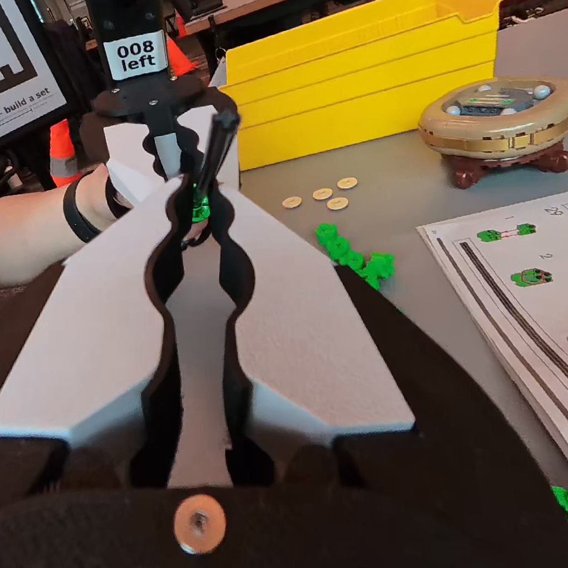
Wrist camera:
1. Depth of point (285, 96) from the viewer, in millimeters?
423
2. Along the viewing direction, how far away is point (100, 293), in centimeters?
8.4
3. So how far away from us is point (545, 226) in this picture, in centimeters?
30.1
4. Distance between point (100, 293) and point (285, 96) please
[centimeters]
39.1
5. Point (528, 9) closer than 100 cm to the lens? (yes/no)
no
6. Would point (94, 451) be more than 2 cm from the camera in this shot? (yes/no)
yes
